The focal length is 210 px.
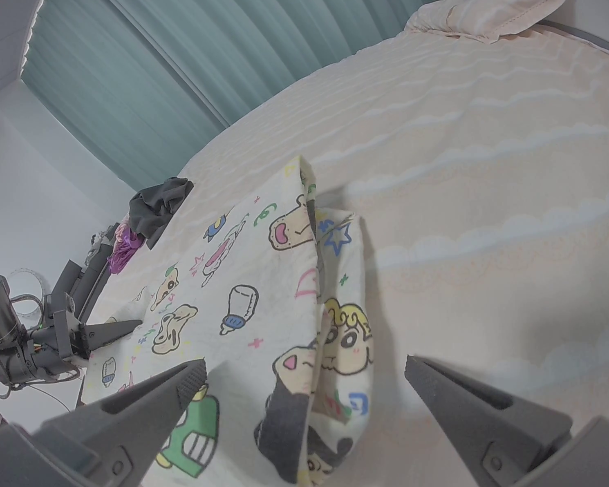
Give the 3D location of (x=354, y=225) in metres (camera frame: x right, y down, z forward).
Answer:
(0.033, -0.012, 0.140)

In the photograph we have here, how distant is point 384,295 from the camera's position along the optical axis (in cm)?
11.1

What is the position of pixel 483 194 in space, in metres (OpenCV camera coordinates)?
(0.116, -0.033, 0.112)

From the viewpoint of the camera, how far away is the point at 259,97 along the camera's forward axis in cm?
131.6

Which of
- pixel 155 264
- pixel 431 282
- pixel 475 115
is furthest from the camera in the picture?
pixel 155 264

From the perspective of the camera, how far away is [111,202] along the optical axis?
186.8 cm

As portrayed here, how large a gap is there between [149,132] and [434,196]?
2.29 metres

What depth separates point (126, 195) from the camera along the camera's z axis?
2.01 meters

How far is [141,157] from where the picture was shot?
1.76 meters

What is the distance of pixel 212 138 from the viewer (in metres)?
1.59

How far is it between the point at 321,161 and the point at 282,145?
15.5 centimetres

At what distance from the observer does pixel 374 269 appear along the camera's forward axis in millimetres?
124

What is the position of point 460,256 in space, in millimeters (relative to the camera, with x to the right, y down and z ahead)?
(86, 6, 101)

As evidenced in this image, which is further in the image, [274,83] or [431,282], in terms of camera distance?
[274,83]

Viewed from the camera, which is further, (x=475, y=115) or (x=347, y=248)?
(x=475, y=115)

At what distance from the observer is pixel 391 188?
15.9 cm

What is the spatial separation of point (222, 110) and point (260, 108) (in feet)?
2.07

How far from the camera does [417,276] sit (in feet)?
0.36

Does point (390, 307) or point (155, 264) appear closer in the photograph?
point (390, 307)

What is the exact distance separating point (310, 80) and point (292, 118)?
50.3 cm

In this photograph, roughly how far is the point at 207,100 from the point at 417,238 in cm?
178.8

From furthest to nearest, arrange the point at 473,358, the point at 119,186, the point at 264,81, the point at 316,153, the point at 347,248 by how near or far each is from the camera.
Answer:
the point at 119,186 → the point at 264,81 → the point at 316,153 → the point at 347,248 → the point at 473,358

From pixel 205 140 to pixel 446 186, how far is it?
1940 millimetres
